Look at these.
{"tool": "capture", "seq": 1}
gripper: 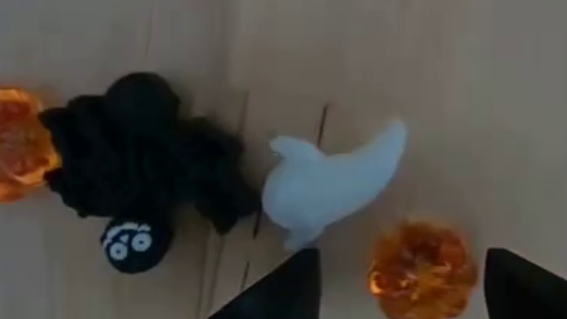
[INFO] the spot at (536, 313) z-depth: 7.3 centimetres
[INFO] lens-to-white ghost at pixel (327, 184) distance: 10.1 centimetres
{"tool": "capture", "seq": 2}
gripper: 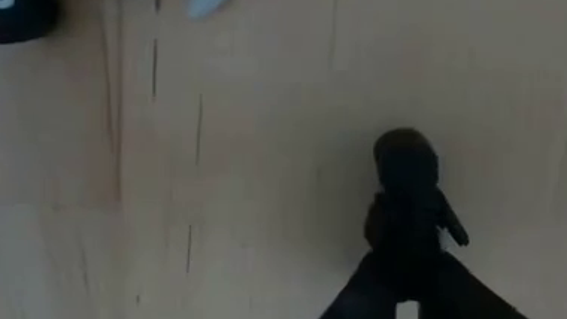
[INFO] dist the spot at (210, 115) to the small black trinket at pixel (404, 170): 3.8 centimetres
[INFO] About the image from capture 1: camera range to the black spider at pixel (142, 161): 9.5 centimetres
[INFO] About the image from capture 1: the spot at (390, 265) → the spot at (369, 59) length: 4.4 centimetres
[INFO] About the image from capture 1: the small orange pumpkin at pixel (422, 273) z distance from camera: 9.8 centimetres
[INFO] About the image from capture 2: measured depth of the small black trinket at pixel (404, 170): 8.8 centimetres
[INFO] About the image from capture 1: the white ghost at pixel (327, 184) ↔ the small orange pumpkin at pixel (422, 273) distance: 2.8 centimetres
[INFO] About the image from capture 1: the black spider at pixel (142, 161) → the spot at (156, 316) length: 3.7 centimetres
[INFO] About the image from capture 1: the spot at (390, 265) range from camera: 9.9 centimetres
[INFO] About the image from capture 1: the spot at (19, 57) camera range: 10.1 centimetres
